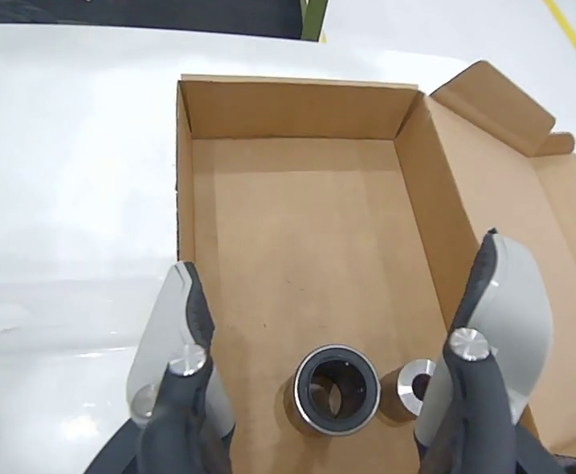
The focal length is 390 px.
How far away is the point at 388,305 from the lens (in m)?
0.317

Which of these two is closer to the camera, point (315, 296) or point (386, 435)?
point (386, 435)

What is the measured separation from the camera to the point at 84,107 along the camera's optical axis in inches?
15.31

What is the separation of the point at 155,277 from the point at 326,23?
1.390 m

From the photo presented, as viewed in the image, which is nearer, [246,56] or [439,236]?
[439,236]

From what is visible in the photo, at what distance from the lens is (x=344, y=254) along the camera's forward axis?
1.101ft

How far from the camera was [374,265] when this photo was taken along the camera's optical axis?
333 millimetres

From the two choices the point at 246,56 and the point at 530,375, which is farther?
the point at 246,56

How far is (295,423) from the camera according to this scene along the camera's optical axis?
261mm

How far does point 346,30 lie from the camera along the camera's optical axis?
4.663ft

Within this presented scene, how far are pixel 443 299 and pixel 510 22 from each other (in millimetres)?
1945

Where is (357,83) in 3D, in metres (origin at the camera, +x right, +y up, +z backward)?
(0.060, 0.136, -0.341)

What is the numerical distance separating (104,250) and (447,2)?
74.52 inches

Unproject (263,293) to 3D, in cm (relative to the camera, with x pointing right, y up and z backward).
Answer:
(-2.1, -4.5, -31.4)

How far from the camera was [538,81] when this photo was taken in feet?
4.864

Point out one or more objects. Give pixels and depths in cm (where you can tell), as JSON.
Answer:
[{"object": "small metal bushing", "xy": [412, 390], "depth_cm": 24.6}, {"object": "black-rimmed ring", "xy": [302, 404]}]

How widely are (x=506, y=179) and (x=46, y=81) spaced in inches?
18.07

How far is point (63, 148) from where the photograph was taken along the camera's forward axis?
36.7 centimetres
